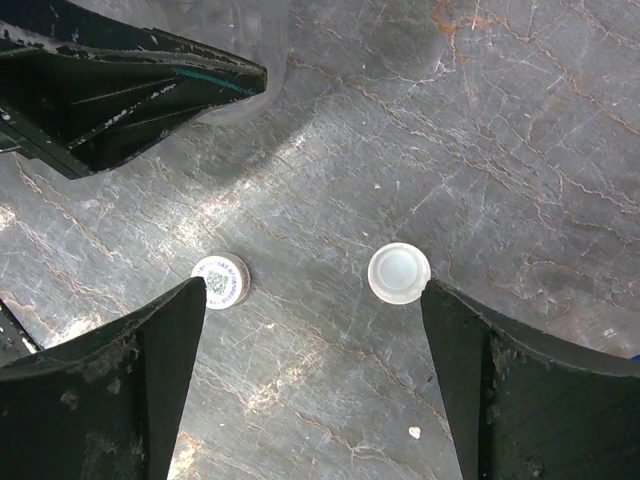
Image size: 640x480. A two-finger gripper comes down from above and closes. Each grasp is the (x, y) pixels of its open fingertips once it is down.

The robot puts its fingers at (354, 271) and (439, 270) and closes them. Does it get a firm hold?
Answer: Yes

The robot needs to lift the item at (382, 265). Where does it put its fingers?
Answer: [[353, 295], [441, 245]]

